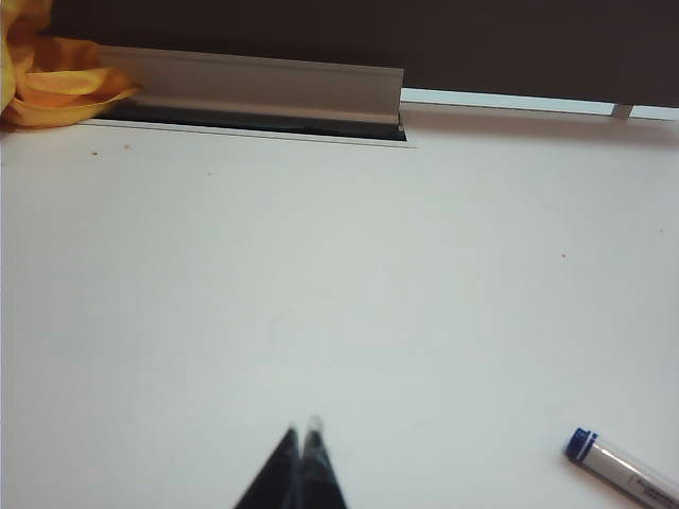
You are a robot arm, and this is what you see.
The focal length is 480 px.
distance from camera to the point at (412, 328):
30.4 cm.
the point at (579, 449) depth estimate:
23.2 cm.
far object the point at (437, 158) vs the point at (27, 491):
The point at (437, 158).
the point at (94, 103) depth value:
54.0 cm.
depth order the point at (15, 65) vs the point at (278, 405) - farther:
The point at (15, 65).
